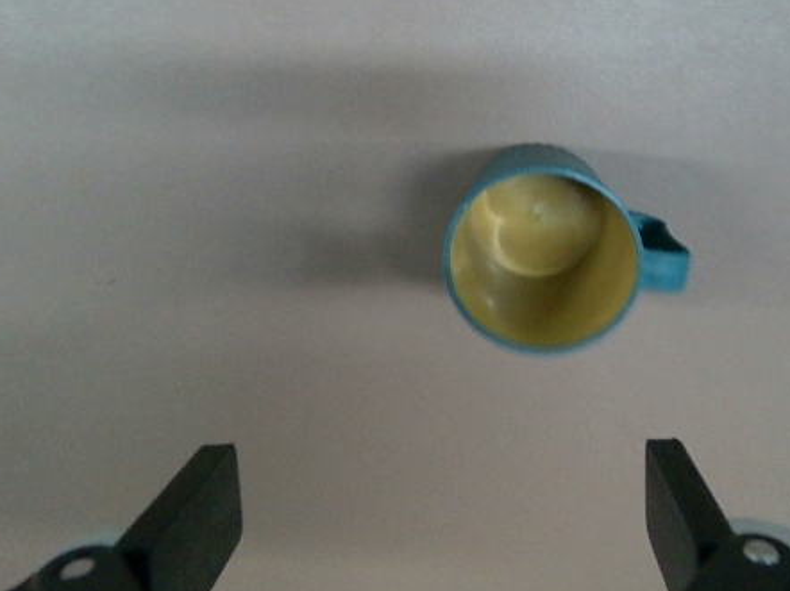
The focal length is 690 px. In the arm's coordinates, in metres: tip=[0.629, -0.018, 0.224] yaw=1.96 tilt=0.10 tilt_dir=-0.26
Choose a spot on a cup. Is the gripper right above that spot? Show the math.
Cup: pixel (547, 259)
Where the gripper would land: (490, 230)
Error right in the picture ≈ 0.031 m
Error up in the picture ≈ -0.017 m
Picture right, in the arm's axes = (cos(yaw), sin(yaw)) = (cos(1.96), sin(1.96)) = (-0.379, 0.925)
Picture up, in the arm's axes = (-sin(yaw), cos(yaw)) = (-0.925, -0.379)
Move = error right · picture right + error up · picture up = 0.031 · (-0.379, 0.925) + (-0.017) · (-0.925, -0.379) = (0.004, 0.035) m
New position = tip + move = (0.629, -0.018) + (0.004, 0.035) = (0.633, 0.017) m
Length of the move = √(0.004² + 0.035²) = 0.035 m
Lined up (within 0.02 m)? 0.035 ≥ 0.02, so no
